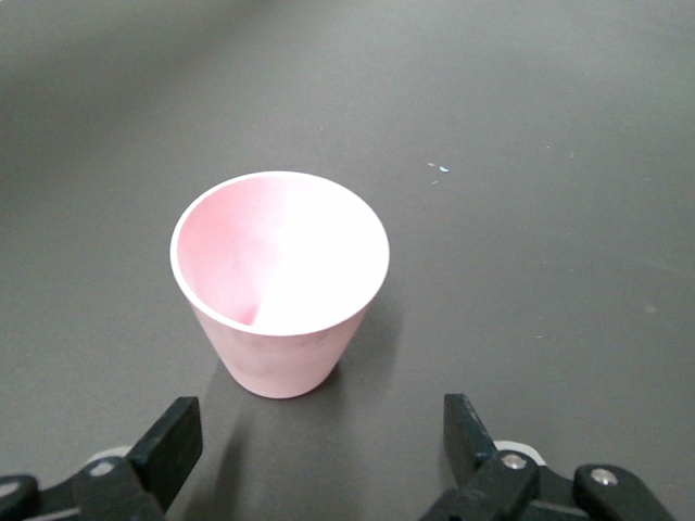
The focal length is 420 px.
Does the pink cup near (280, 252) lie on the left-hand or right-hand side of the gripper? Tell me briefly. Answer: Should be left.
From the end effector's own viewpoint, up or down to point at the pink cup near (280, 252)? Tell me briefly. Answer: Up in the wrist-cam view.
